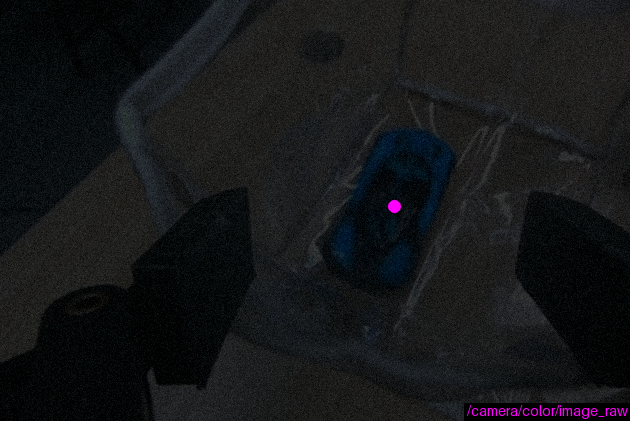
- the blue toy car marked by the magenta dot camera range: 282 mm
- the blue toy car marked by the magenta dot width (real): 61 mm
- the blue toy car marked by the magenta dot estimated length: 126 mm
